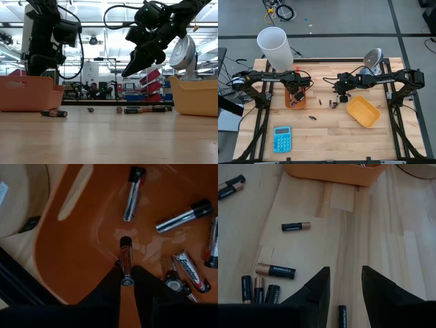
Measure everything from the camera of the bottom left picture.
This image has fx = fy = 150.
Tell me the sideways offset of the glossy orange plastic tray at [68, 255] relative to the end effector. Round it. Close to 5 centimetres to the left.
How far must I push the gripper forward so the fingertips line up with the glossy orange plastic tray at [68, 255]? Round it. Around 3 centimetres forward.
